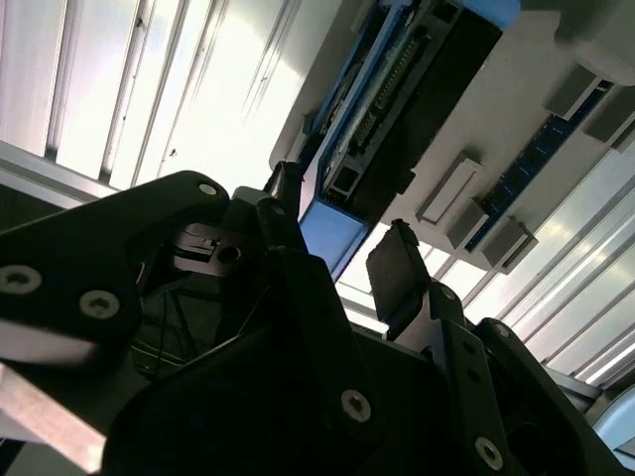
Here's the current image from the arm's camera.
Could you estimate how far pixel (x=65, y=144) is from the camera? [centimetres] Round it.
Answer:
28
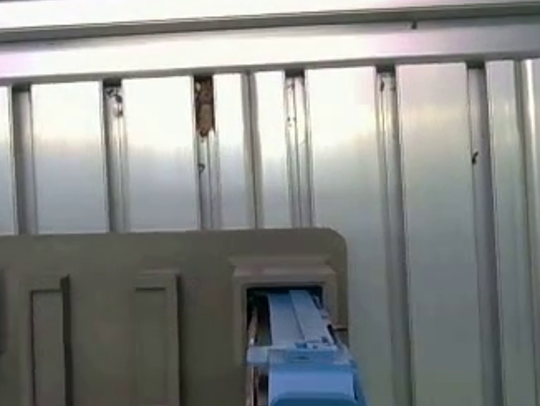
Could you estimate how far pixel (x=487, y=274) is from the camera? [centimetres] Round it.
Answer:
29
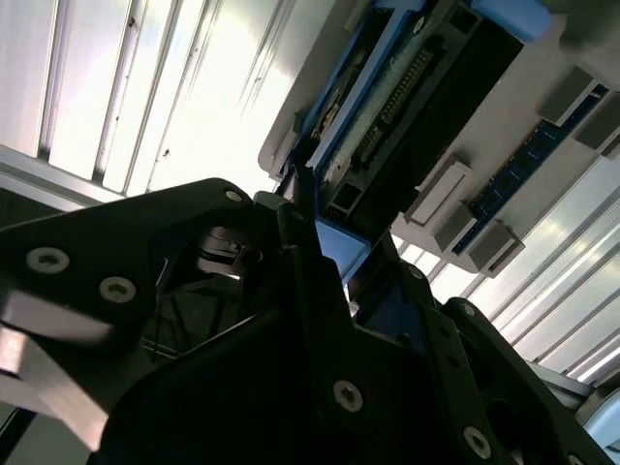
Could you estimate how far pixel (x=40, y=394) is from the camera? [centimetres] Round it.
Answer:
6
